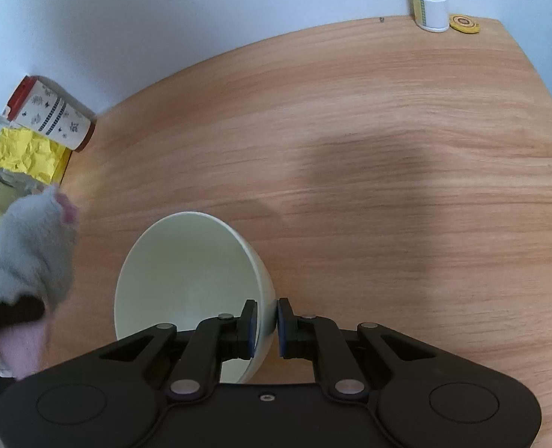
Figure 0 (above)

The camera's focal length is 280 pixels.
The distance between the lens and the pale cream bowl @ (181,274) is 17.1 cm.
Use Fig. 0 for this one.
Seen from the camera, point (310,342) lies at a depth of 8.9 cm.
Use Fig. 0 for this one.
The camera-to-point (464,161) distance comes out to 16.9 cm.
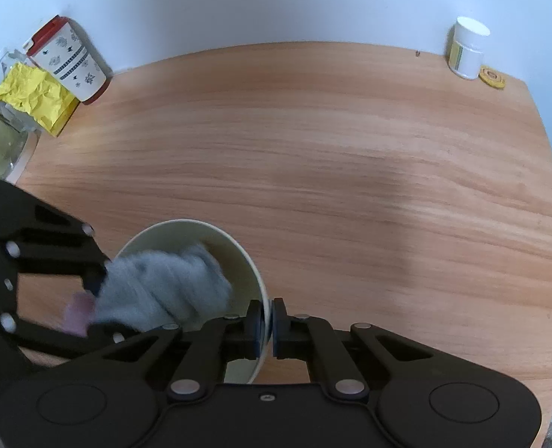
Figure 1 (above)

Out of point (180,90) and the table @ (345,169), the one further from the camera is point (180,90).
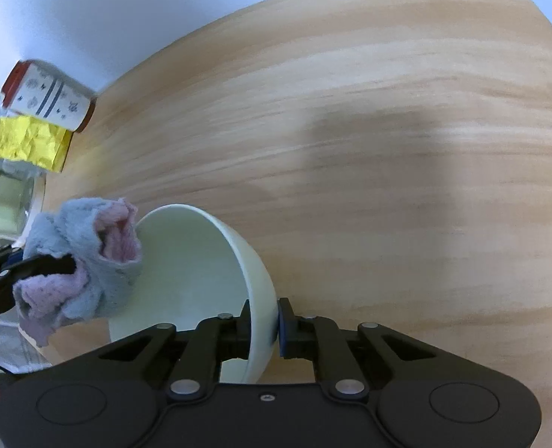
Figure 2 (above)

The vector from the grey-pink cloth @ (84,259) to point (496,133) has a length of 26.5 cm.
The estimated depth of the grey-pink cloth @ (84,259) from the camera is 12.9 cm.
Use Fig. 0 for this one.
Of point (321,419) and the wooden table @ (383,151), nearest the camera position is point (321,419).
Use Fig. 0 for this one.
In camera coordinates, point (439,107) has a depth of 18.8 cm.
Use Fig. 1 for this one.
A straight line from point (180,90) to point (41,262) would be 29.7 cm long.
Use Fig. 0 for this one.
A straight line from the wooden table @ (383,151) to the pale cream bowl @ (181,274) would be 17.0 cm long.
